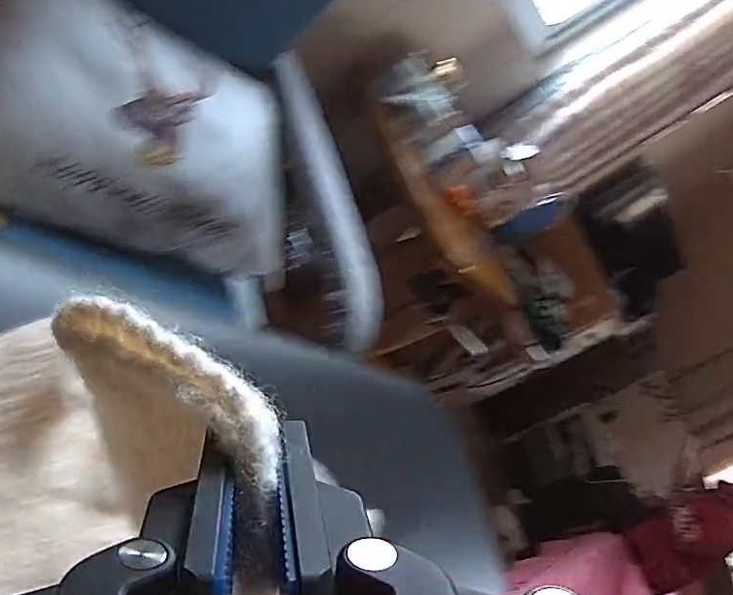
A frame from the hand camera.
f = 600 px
[request] Camera distance of point (679, 326) (millimetres)? No need to be exact. Tell me briefly.
[reply] Approximately 2675mm.
[request] How far is point (230, 460) from me, looking through this camera (millimetres)? No need to be exact. Answer in a sentence.
[reply] It's roughly 104mm from the lens.
[request] Is point (21, 107) nearer to the camera than point (212, 9), or the other way round? Answer in a sentence.
[reply] Point (21, 107) is closest.
[request] Determine the distance from point (183, 62) to point (223, 56). Give it in millimetres. No need to be exact. Tell me briefly.
[reply] About 139mm apart.
